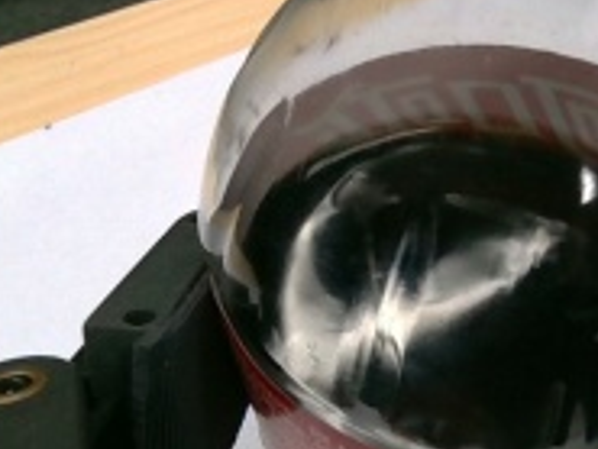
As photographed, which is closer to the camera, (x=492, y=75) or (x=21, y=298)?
(x=492, y=75)

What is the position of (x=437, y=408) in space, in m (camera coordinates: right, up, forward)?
(0.013, -0.017, 0.062)

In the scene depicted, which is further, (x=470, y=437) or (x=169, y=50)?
(x=169, y=50)

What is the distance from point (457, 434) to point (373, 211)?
0.073 feet

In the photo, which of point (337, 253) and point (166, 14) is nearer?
point (337, 253)

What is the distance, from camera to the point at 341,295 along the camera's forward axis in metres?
0.067

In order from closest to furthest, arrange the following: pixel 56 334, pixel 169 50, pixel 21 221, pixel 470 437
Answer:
1. pixel 470 437
2. pixel 56 334
3. pixel 21 221
4. pixel 169 50

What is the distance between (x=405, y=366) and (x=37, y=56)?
336 mm

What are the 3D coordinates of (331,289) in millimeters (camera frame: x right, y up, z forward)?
(3, -6, 68)

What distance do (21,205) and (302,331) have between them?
220 millimetres

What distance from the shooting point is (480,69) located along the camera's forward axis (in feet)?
0.210

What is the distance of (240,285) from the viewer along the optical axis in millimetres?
76

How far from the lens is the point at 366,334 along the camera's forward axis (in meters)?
0.065

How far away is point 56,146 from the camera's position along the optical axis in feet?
0.939

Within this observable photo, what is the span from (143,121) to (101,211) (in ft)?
0.162

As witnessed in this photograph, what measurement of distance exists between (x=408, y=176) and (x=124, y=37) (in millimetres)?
325

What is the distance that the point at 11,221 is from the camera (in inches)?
10.30

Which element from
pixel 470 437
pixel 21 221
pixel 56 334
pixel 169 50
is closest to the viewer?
pixel 470 437

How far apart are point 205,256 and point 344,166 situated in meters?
0.024

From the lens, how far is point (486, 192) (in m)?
0.064

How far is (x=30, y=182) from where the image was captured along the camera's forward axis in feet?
0.897

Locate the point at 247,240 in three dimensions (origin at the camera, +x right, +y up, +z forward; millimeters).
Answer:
(-5, -2, 76)

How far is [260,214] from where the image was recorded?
75 millimetres
